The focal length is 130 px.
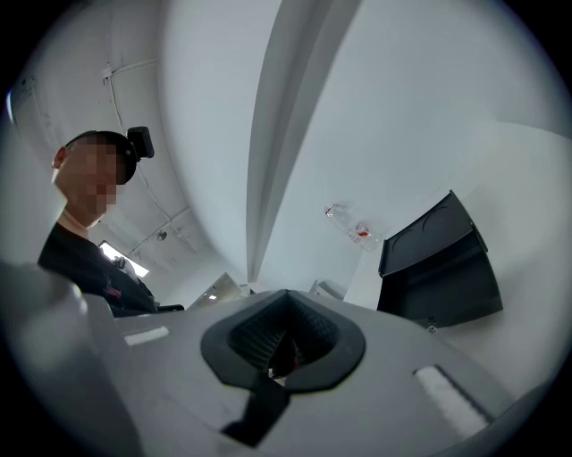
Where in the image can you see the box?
(437, 262)

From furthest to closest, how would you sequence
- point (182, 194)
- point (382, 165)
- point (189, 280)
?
point (189, 280), point (182, 194), point (382, 165)

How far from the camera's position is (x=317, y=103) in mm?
393

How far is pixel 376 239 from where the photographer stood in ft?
1.86

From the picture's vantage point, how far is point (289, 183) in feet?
2.34

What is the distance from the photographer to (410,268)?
225 mm

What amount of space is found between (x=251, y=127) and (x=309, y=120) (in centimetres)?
23.0

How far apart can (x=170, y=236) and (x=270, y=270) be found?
6.160 ft

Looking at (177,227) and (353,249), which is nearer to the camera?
(353,249)

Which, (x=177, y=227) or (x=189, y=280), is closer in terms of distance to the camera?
(x=177, y=227)

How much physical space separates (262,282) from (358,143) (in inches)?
99.07

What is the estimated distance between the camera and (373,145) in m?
0.39

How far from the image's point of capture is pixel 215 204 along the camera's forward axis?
1129 millimetres

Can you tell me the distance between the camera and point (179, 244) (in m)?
2.20

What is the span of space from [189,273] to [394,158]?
3515 millimetres

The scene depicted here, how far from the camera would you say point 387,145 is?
359 mm

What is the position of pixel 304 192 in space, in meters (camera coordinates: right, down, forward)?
(0.089, -0.174, 0.692)

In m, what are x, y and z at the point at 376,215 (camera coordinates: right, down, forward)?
(0.396, -0.044, 0.534)
